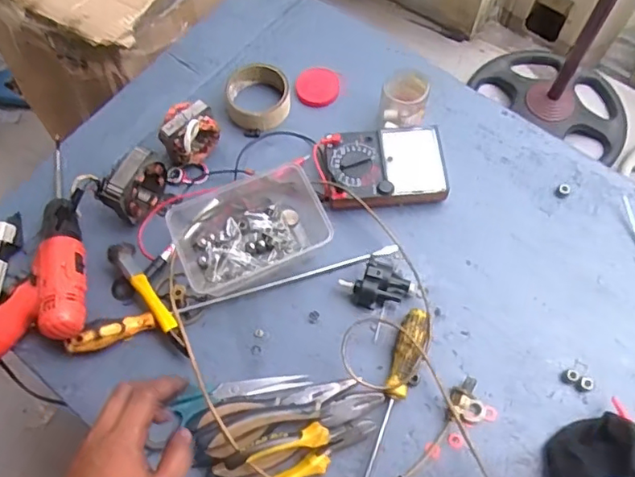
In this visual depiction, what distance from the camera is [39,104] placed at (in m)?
1.06

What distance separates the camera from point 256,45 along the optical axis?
855 mm

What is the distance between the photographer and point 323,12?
87.1cm

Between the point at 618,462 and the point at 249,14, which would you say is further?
the point at 249,14

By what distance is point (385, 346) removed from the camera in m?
0.67

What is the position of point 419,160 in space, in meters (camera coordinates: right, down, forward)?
(0.161, -0.123, 0.912)

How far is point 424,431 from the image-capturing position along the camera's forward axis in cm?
63.3

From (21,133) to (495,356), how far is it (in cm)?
148.2

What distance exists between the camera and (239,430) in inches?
23.62

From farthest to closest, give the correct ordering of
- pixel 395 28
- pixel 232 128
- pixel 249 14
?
pixel 395 28
pixel 249 14
pixel 232 128

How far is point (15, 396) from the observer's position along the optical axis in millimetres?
1321

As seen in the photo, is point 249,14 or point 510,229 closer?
point 510,229

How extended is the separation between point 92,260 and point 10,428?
86.8cm

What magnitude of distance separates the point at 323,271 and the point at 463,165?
23.6 centimetres

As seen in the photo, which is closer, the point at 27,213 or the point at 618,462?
the point at 618,462

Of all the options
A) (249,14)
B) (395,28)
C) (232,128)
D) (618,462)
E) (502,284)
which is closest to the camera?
(618,462)

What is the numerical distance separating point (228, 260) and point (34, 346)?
251 millimetres

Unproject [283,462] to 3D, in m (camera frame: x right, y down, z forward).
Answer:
(-0.036, 0.239, 0.613)

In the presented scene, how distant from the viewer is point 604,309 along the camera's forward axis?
68.6 cm

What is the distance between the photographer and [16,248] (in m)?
0.72

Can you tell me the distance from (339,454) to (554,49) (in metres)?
1.80

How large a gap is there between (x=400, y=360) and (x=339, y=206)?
20.7 cm

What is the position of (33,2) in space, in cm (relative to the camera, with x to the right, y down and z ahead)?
(-42.3, -35.0, 84.4)
